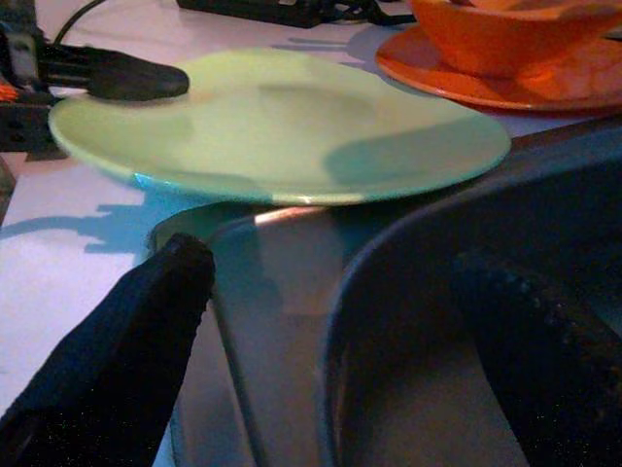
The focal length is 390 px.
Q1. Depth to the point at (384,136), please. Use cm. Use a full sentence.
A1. The point at (384,136) sits 22.8 centimeters from the camera.

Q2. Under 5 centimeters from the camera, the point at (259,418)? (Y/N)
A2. N

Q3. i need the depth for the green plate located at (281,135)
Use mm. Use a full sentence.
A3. In this image, the depth of the green plate located at (281,135) is roughly 226 millimeters.

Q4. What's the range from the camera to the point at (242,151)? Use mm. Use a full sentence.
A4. The z-distance from the camera to the point at (242,151) is 208 millimeters.

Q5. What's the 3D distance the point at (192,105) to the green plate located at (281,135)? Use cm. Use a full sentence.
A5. The real-world distance between the point at (192,105) and the green plate located at (281,135) is approximately 6.1 centimeters.

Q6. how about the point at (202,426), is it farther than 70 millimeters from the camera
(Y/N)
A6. Y

